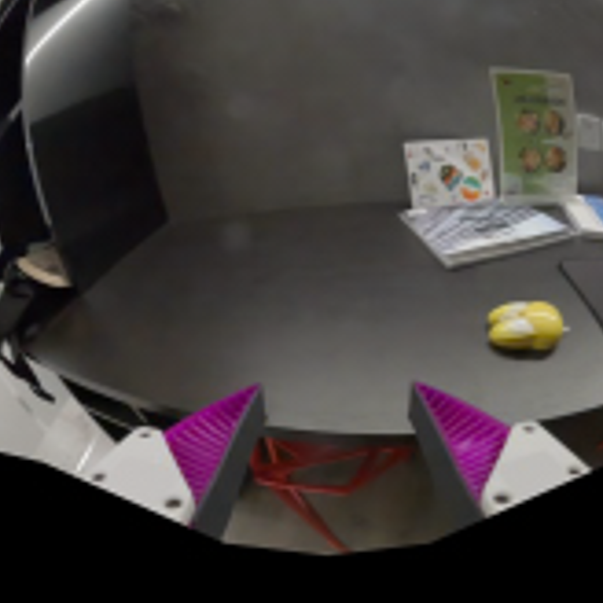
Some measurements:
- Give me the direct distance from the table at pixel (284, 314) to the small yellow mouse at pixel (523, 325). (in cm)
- ~30.2 cm
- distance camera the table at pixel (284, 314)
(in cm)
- ~43.9 cm
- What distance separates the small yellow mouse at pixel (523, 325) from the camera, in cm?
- ~28.9 cm
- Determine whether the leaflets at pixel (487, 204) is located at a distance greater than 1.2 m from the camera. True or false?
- false
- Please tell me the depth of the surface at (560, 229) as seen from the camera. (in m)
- ~0.437 m
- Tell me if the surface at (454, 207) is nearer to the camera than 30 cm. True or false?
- false
